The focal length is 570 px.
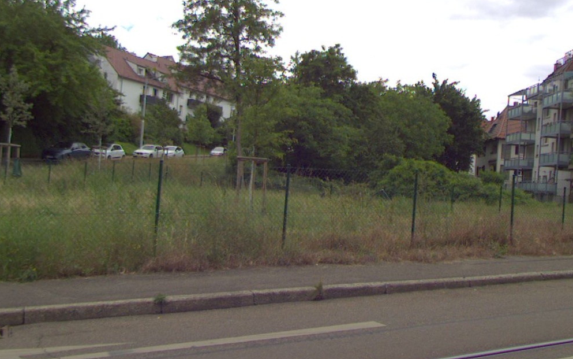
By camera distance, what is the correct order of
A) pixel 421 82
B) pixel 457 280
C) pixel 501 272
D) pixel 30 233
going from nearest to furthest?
pixel 30 233, pixel 457 280, pixel 501 272, pixel 421 82

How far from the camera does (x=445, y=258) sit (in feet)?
32.4

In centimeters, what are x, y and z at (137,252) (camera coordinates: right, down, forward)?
(-219, 103, 835)

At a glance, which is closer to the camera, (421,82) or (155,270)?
(155,270)

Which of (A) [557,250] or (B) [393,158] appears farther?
(B) [393,158]

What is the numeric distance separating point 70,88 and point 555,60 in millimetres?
53164

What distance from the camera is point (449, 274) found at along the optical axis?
8615 millimetres

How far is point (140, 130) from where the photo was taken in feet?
209

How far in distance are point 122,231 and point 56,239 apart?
0.91m

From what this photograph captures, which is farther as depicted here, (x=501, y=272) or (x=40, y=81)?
(x=40, y=81)

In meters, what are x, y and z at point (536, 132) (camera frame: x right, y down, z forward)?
(26.90, -4.88, 60.69)

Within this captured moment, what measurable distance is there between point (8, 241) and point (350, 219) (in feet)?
18.9

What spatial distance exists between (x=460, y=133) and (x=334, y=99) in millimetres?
26490

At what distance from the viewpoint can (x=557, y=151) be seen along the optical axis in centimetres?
5665

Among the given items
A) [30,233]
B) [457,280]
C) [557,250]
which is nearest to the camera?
[30,233]

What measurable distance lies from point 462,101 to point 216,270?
2740 inches

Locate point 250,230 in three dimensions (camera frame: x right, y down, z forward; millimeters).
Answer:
(-591, 816, 9372)

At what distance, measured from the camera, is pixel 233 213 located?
9841 mm

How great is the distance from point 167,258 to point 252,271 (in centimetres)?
131

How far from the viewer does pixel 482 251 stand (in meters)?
10.7

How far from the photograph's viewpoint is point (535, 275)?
9.11 m

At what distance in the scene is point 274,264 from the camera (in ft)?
28.3

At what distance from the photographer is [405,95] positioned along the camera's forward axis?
60942 mm
